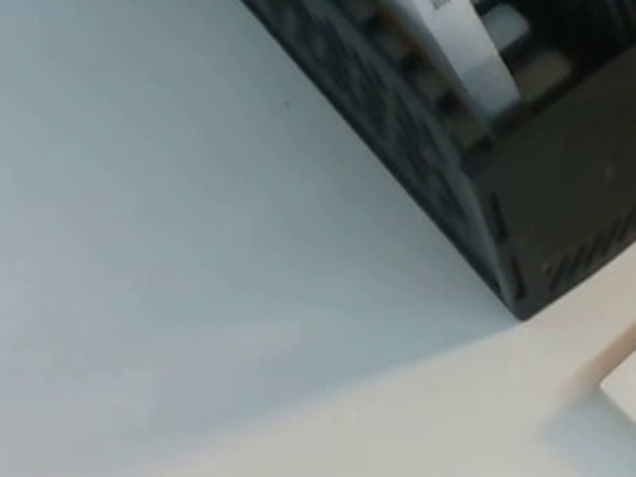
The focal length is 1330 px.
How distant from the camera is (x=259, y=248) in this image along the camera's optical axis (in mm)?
480

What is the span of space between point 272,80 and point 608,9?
0.155 metres

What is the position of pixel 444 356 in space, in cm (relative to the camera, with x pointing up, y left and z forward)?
(-3.9, -4.1, 43.5)

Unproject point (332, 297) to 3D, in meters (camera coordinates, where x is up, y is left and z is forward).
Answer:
(-0.020, -0.005, 0.460)

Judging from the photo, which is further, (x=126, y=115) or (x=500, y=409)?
(x=126, y=115)

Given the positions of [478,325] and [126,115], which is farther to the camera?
[126,115]

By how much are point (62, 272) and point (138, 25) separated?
0.116 metres

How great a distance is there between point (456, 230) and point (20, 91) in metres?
0.214

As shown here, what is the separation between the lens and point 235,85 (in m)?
0.523

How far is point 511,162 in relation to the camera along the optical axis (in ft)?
1.137

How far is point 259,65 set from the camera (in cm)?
52.5

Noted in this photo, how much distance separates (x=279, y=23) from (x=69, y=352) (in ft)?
0.454

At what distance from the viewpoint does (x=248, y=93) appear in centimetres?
51.9

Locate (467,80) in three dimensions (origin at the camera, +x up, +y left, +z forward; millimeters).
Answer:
(43, -41, 361)

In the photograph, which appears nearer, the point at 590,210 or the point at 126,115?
the point at 590,210

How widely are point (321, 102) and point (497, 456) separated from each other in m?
0.161

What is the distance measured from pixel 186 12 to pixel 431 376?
0.202m

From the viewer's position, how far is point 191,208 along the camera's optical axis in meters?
0.498

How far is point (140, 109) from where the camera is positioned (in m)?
0.530

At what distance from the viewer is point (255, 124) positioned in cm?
51.0

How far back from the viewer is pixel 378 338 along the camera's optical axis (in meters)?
0.446
